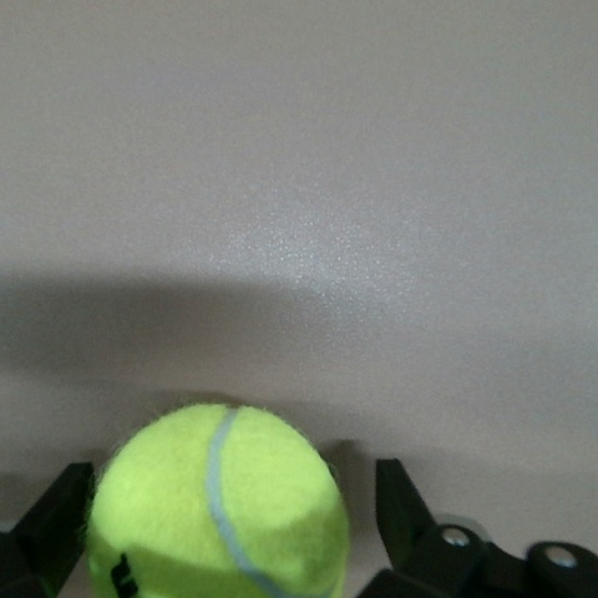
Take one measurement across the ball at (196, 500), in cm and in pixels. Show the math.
Physical size ≈ 6.1 cm
Endpoints: (94, 500), (343, 500)
Apparent size = 343 − 94 = 249 px
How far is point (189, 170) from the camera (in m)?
0.151
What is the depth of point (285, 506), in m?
0.110
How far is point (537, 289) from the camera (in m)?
0.161
